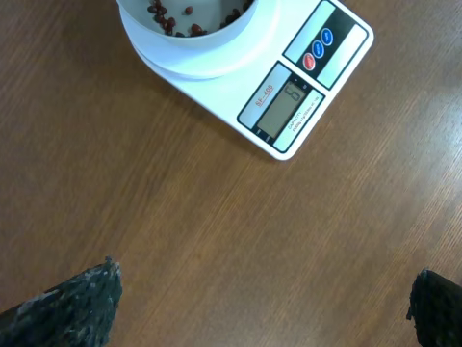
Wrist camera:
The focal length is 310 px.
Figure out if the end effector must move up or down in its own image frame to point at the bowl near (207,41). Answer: Up
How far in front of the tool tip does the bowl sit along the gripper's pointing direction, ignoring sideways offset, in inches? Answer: 7.7 inches
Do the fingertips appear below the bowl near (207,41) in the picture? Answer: Yes
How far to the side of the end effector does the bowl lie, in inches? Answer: 2.0 inches left
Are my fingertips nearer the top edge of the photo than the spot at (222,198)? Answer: No
